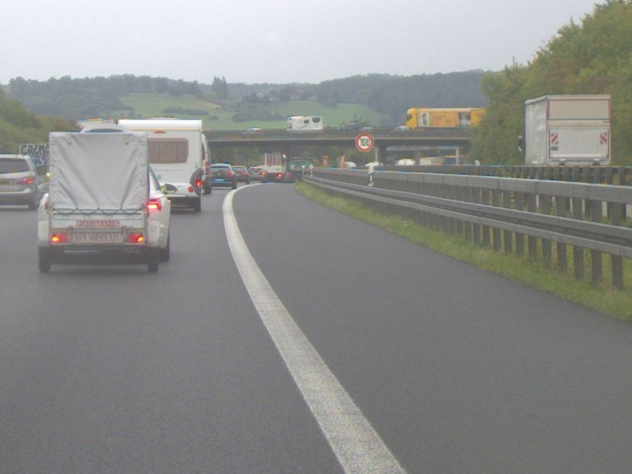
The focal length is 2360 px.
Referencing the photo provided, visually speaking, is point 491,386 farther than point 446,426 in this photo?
Yes

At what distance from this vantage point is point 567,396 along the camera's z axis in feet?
49.5

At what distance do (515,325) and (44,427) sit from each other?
29.0ft

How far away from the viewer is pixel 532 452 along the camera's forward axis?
12.3 meters

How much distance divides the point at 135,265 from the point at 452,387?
1390 centimetres

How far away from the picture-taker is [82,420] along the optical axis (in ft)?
44.9

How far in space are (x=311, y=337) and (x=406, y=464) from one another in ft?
26.3

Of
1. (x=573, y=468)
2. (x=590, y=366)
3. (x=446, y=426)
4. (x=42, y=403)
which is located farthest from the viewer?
(x=590, y=366)

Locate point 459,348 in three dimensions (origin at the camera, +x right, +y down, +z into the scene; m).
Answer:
(1.13, 0.87, 18.73)

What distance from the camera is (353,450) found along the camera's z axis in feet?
40.2

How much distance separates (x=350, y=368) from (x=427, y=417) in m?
3.24

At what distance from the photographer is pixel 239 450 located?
1228cm

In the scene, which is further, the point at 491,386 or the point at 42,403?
the point at 491,386

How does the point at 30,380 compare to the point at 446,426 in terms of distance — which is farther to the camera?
the point at 30,380

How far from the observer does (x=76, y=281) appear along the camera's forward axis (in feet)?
91.0

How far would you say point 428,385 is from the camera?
15.9 metres

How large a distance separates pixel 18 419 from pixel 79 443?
1.30 m

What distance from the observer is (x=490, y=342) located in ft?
63.8

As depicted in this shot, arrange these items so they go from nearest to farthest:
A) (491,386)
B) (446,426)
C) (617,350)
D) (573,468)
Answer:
(573,468), (446,426), (491,386), (617,350)

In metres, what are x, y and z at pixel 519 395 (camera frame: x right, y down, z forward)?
(1.28, 0.99, 15.04)

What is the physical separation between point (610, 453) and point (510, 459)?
60cm

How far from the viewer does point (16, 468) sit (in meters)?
11.4

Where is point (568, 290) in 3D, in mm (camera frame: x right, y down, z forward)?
(2885, 602, 27287)
